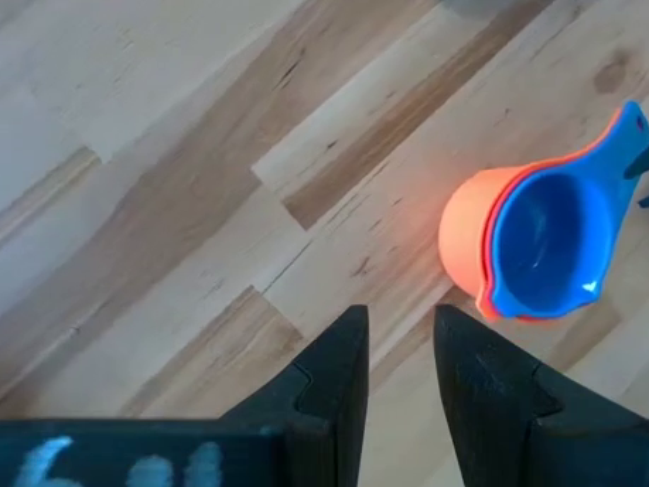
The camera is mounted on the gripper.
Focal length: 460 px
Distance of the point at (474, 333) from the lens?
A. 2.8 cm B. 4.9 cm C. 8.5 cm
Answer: C
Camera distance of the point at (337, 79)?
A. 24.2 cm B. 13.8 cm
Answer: A
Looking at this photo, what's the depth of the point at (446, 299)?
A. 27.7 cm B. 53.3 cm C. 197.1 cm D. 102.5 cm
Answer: A
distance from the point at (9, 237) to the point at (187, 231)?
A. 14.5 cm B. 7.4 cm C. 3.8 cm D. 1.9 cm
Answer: B
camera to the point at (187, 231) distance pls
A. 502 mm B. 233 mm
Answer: B
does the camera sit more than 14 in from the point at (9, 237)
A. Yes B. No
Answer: B
